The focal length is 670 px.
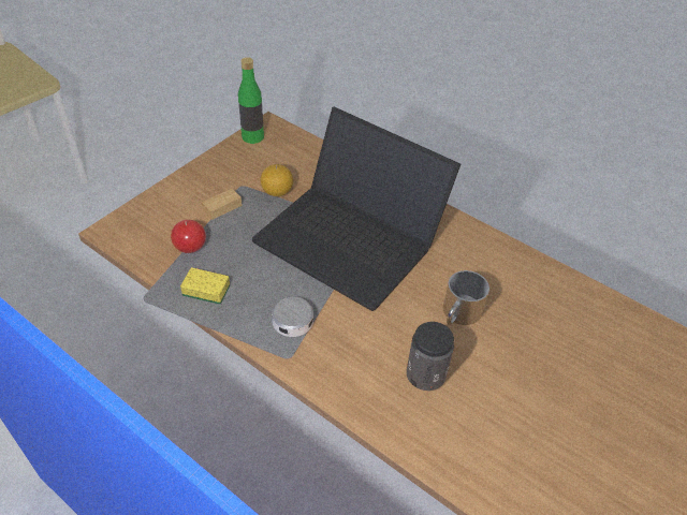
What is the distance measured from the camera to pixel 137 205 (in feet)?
5.34

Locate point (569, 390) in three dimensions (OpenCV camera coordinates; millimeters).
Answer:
(441, 259, 1311)

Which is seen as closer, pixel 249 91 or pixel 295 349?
pixel 295 349

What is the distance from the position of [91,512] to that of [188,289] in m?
0.62

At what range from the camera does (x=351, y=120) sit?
1561 mm

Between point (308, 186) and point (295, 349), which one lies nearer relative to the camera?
point (295, 349)

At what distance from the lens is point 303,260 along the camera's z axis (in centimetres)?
150.5

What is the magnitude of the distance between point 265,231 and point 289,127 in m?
0.43

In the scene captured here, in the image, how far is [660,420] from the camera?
1272 mm

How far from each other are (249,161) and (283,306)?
0.53m

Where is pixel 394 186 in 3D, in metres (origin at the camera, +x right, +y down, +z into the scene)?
(0.117, -0.165, 1.548)

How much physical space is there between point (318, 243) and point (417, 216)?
234 millimetres

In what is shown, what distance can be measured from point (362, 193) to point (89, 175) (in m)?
1.62

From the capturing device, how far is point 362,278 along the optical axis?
1473 mm

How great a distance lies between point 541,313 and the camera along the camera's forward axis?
4.722 ft

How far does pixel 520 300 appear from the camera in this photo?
146.2cm

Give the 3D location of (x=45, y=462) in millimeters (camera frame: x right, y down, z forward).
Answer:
(-705, 486, 1597)

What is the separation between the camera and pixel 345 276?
4.842 feet

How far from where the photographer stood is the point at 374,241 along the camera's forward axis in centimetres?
155.0

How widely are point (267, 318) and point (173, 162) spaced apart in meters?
1.65
